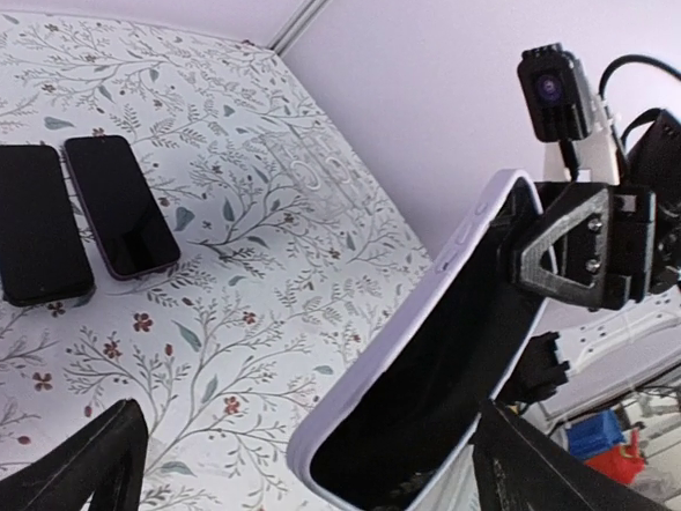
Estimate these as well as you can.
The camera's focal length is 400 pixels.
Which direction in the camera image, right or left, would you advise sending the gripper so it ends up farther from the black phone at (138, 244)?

right

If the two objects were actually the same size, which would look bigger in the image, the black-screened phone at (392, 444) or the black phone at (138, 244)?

the black-screened phone

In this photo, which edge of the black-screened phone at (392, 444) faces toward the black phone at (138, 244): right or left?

left

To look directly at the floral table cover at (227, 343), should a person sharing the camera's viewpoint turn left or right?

left

